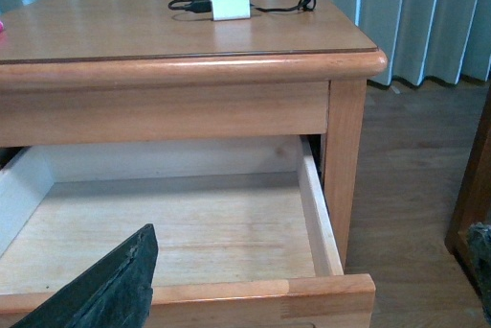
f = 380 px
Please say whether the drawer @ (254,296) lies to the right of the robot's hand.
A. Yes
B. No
B
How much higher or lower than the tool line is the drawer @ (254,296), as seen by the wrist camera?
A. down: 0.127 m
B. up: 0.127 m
A
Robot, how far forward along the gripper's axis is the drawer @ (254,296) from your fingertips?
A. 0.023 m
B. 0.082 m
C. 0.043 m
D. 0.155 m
B
